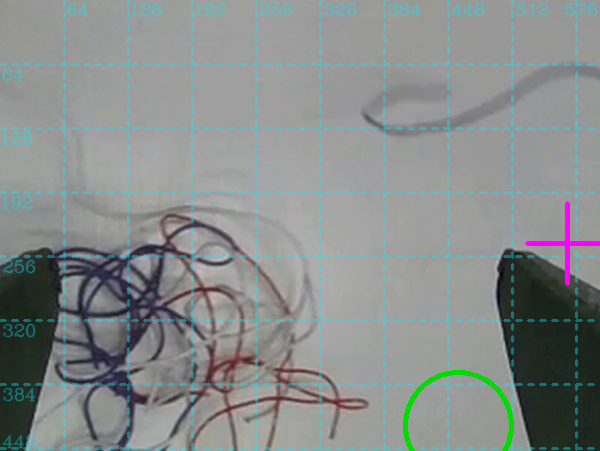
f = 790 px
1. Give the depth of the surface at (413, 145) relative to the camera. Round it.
38 cm
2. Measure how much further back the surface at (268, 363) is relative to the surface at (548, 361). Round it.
23 cm
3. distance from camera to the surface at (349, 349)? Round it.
37 cm
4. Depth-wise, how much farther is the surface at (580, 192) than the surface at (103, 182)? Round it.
11 cm
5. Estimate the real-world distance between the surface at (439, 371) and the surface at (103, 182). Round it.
19 cm
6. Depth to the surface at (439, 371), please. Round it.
39 cm
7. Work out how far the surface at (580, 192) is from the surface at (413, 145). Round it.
11 cm
